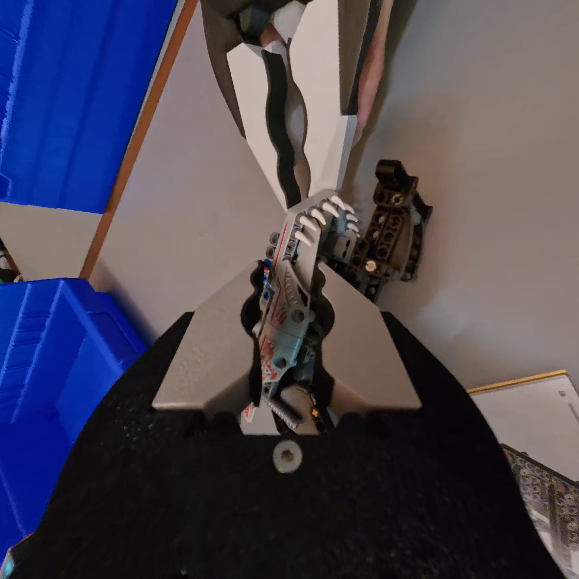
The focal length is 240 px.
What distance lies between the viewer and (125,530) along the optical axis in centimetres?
4.1

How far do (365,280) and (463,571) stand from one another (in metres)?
0.11

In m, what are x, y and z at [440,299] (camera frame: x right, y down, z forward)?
(0.103, 0.007, 0.166)

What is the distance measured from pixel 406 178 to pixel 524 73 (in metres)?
0.11

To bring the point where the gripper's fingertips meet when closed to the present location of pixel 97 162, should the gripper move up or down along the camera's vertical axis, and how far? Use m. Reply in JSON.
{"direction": "up", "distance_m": 0.139}

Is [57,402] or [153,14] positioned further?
[57,402]

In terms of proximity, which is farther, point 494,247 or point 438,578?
point 494,247

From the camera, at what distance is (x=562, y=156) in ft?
0.45

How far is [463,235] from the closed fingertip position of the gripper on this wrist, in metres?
0.12

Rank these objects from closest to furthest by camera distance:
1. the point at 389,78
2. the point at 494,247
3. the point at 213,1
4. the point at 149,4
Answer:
the point at 213,1 < the point at 494,247 < the point at 389,78 < the point at 149,4

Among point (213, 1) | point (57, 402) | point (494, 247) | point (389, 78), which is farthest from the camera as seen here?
point (57, 402)

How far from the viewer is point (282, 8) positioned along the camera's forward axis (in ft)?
0.39

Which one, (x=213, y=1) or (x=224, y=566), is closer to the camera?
(x=224, y=566)

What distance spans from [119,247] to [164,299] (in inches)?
4.32

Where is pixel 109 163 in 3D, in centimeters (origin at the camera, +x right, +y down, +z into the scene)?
(-22.6, -15.8, 30.4)

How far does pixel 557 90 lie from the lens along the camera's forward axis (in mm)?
137

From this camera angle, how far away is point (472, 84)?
0.15 m

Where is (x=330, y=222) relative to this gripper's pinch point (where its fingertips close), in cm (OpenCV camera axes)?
(2.2, -2.3, -1.9)

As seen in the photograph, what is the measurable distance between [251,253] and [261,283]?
11.6 centimetres

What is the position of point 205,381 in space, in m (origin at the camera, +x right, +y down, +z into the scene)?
(-0.024, 0.026, 0.069)

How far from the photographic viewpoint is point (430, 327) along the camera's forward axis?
16.9 cm

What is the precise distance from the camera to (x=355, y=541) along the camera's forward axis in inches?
1.56

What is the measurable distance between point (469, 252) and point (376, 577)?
17.3 centimetres

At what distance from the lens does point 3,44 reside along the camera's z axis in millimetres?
306

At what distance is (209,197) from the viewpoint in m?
0.25

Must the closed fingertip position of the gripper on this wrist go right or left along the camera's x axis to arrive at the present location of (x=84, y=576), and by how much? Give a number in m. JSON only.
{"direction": "left", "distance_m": 0.031}
